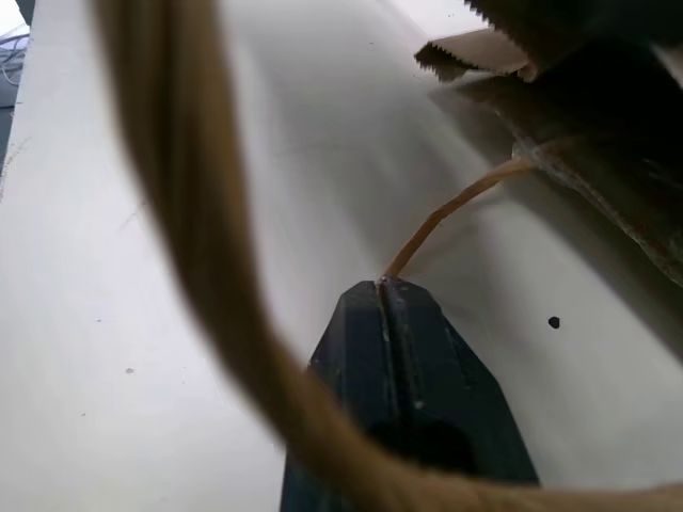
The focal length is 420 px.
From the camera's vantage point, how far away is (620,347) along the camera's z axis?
10.2 cm

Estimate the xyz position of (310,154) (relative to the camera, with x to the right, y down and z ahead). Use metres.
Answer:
(-0.008, -0.034, 0.144)

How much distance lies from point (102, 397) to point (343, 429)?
0.219 feet

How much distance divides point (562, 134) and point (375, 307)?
0.251 ft

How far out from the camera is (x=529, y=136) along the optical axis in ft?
0.384

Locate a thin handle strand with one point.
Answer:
(448, 208)

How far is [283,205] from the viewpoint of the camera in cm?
13.0

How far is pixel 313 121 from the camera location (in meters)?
0.154

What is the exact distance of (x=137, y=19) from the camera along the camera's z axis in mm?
110

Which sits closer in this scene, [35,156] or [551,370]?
[551,370]

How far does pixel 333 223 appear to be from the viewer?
0.410 ft

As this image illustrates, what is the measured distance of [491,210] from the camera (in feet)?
0.380

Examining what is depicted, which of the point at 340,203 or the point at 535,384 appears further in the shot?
the point at 340,203

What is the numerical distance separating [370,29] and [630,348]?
168mm

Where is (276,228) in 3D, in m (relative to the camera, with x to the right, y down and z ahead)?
(-0.017, -0.008, 0.125)

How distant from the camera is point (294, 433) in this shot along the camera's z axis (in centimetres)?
6.7
